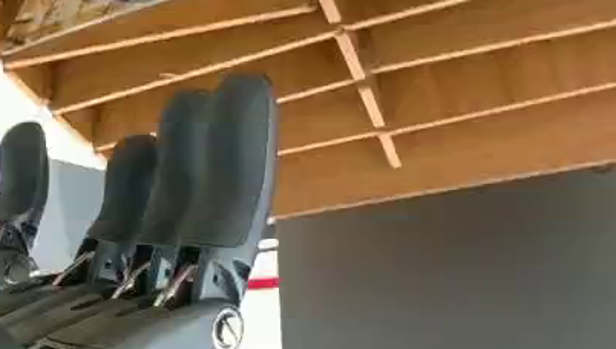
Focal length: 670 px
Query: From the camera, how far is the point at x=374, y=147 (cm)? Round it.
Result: 27 cm.
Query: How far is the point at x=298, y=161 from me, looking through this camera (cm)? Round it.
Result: 28 cm.
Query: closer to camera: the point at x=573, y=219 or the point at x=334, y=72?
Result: The point at x=334, y=72.
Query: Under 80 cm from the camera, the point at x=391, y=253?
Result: Yes.
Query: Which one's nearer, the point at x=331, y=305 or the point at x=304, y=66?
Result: The point at x=304, y=66.
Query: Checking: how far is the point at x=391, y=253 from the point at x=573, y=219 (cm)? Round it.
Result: 8 cm.
